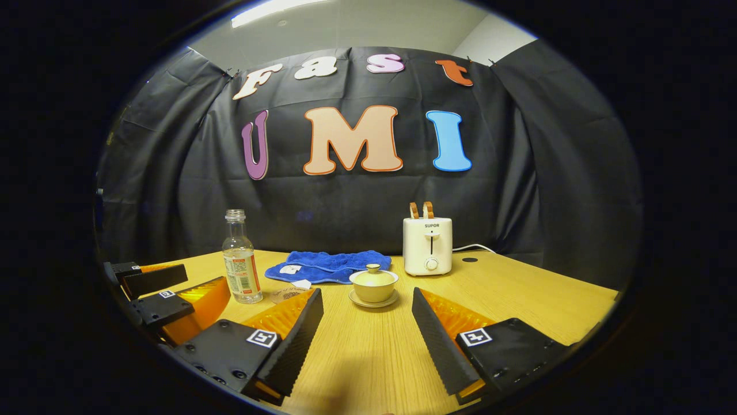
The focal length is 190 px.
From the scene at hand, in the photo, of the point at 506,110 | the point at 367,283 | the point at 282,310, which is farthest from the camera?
the point at 506,110

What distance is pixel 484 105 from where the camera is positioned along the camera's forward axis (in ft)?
2.031

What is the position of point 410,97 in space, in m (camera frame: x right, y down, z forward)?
(0.180, -0.576, 0.642)

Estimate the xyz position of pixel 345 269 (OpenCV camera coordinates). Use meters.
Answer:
(-0.064, 0.169, 0.456)

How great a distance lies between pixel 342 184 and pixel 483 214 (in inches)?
23.05

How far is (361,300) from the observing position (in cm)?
31.1

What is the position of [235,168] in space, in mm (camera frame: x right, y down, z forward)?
(-637, -237, 675)

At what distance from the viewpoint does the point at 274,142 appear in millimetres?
650

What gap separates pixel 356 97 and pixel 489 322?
34.33 inches

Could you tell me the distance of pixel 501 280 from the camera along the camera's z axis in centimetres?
34.2

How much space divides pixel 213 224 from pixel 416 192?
998 millimetres

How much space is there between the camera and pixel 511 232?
62.6cm

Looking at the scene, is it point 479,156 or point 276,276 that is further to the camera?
point 479,156

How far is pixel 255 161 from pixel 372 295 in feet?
2.389

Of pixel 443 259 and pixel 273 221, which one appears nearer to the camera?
pixel 443 259

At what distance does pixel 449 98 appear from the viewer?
63.7 cm

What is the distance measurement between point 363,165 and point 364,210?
18.9 centimetres

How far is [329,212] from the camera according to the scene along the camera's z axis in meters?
0.692

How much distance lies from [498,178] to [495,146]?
16.8cm

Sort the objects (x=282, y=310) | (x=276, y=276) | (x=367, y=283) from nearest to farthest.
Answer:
(x=282, y=310)
(x=367, y=283)
(x=276, y=276)

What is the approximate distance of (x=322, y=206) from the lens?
0.687m

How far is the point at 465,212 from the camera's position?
65.4 centimetres
